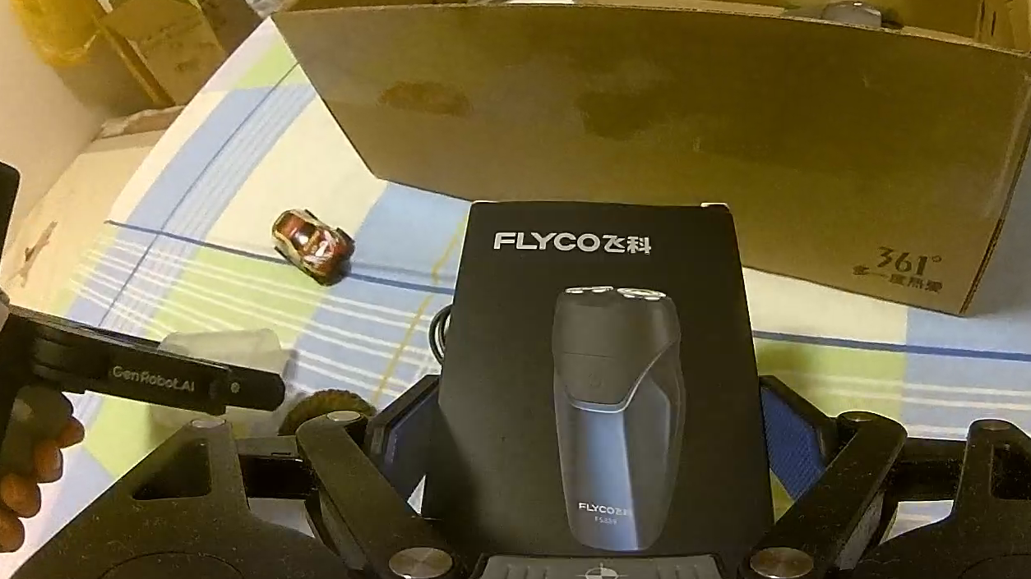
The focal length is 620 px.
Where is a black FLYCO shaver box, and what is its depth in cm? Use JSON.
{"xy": [597, 369], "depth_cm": 12.0}
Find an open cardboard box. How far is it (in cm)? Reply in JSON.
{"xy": [684, 114], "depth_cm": 20.2}
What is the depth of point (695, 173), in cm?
22.4
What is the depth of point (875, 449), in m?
0.08
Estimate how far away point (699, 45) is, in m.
0.17
